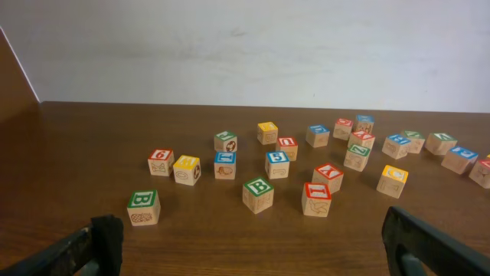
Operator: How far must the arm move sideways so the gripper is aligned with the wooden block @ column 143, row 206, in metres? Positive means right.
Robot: -0.118
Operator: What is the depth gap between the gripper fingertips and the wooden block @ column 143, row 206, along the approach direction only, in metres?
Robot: 0.153
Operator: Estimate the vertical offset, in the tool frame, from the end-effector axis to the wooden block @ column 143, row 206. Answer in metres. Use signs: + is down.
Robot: 0.126
